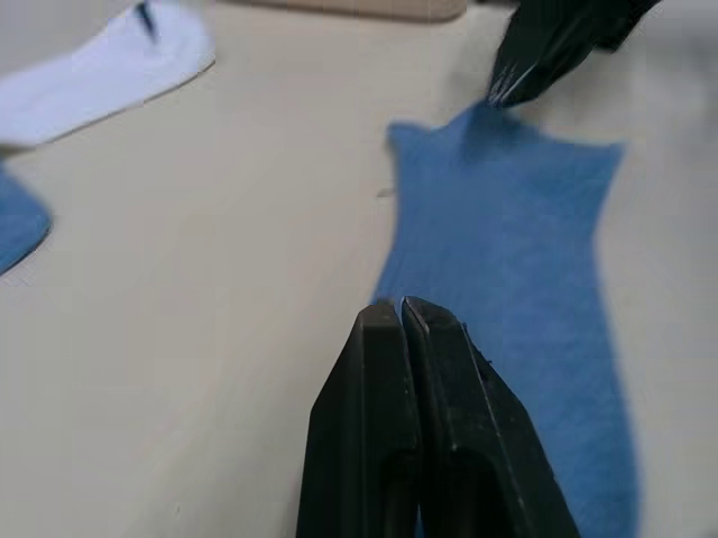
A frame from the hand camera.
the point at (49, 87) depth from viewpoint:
27.2 cm
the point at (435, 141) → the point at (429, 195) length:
3.9 cm
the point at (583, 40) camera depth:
18.3 cm
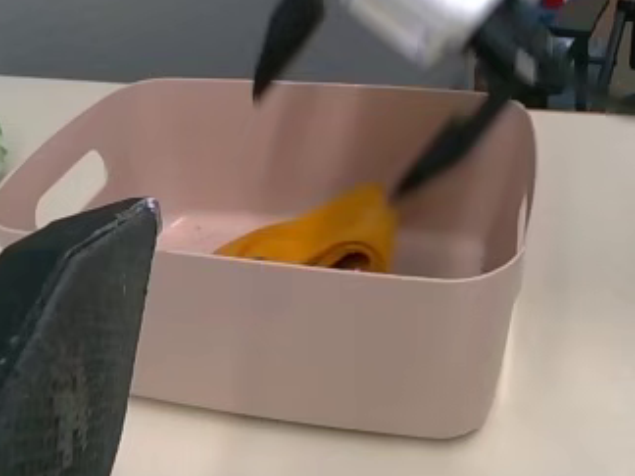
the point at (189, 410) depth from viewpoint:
36.4 cm
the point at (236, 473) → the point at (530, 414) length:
12.7 cm
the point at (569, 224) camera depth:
44.0 cm
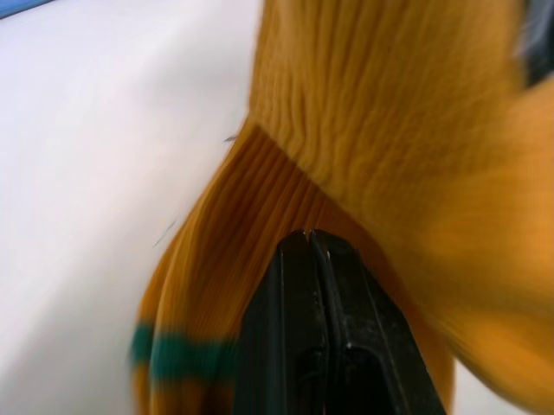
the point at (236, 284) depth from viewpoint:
9.2 cm
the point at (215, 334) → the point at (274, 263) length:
2.6 cm
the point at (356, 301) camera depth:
6.4 cm
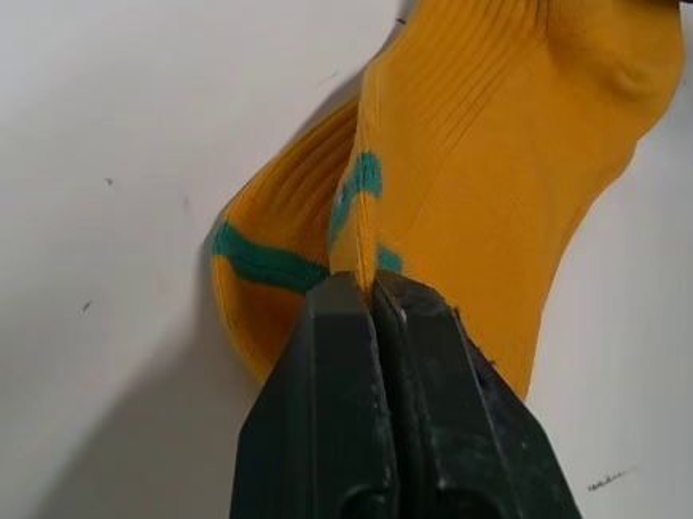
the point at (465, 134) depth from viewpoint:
17.3 cm
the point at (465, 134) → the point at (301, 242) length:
6.4 cm
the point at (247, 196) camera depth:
14.1 cm
